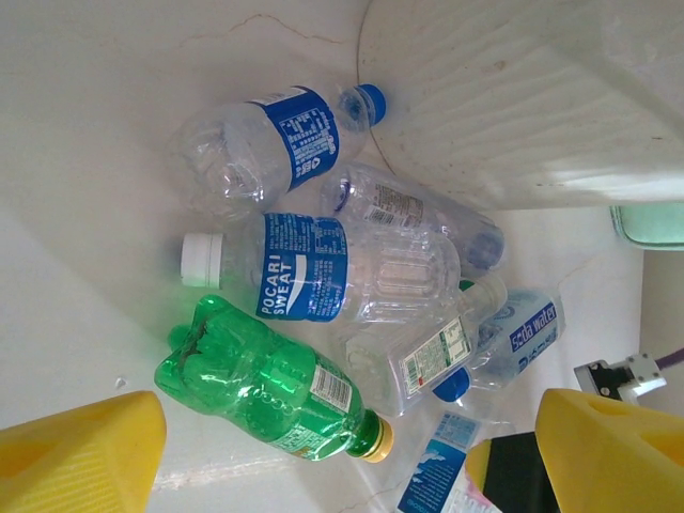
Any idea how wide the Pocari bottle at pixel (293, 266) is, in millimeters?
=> 59 mm
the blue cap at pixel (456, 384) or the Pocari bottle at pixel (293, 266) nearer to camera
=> the Pocari bottle
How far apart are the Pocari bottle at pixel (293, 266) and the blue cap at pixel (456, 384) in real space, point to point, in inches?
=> 7.4 in
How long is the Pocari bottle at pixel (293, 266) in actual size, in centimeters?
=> 16.3 cm
